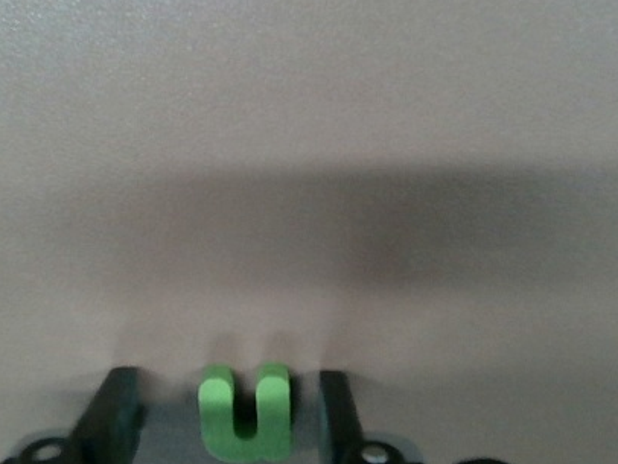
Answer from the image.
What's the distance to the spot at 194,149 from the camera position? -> 140 mm
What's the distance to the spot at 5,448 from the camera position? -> 157 mm
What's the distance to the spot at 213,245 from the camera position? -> 147 mm
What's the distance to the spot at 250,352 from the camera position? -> 154 mm
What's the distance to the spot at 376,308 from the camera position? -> 153 mm
